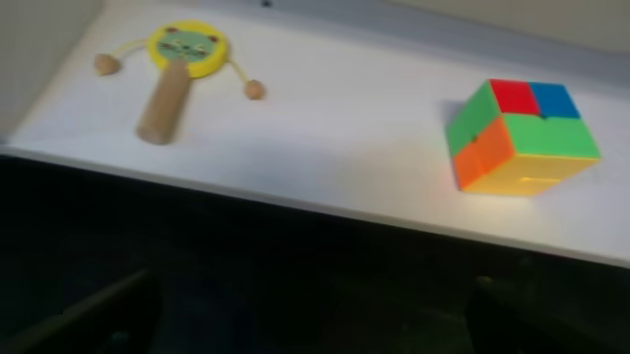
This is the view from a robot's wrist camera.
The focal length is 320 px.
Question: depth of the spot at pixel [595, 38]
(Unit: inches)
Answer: Approx. 11.2 in.

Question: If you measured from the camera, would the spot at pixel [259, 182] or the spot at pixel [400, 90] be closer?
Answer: The spot at pixel [259, 182].

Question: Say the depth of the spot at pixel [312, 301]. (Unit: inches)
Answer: Approx. 9.6 in.

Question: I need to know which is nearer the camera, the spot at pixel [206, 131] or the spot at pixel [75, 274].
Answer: The spot at pixel [206, 131].

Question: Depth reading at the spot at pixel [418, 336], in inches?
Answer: Approx. 9.6 in.

